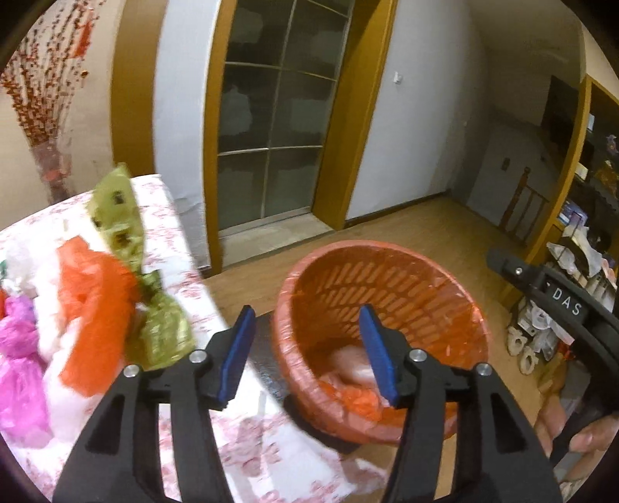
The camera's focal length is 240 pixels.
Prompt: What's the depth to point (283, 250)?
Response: 150.7 cm

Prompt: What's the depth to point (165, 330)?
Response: 16.0 cm

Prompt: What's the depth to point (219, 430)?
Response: 11.9 cm

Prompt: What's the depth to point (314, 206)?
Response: 186.2 cm

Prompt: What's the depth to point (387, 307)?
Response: 39.5 cm

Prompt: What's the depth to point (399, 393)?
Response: 6.1 cm

